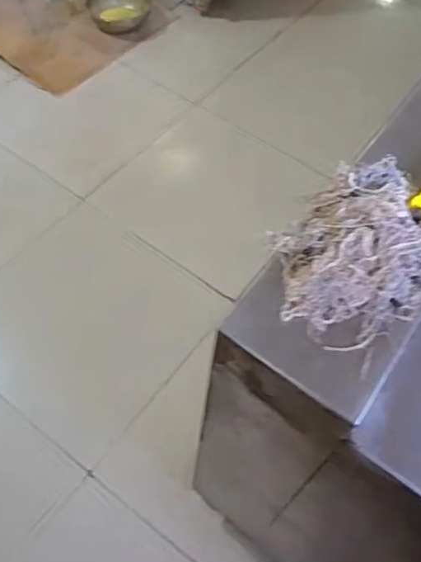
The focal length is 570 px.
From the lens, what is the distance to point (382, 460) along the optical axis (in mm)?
621

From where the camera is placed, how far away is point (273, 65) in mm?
2131

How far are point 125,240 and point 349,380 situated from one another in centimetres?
124.4

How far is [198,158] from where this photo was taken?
2.068 metres

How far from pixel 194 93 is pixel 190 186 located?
1.254 feet

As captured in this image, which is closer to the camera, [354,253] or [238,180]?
[354,253]

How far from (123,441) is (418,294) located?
0.993 metres

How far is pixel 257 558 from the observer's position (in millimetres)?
1325

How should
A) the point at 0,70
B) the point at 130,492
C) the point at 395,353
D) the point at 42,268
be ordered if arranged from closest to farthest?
the point at 395,353
the point at 130,492
the point at 42,268
the point at 0,70

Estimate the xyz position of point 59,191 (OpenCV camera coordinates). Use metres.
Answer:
(-0.471, -0.282, 1.790)

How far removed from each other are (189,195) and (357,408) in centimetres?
149.5

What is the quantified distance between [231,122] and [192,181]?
0.300 metres

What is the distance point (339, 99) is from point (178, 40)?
2.124 ft

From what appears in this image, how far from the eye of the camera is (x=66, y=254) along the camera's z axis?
1.679 metres

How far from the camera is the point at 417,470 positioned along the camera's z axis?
620 millimetres

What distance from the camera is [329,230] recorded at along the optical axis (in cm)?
66.0

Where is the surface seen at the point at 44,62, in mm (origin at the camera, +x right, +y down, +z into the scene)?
(-629, -834, 2152)

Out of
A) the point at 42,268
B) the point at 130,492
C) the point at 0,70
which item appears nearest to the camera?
the point at 130,492

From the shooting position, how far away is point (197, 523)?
4.418ft

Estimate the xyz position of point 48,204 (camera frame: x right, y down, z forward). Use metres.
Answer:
(-0.502, -0.241, 1.776)

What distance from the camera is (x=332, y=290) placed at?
63.7cm

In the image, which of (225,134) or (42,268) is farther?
(225,134)
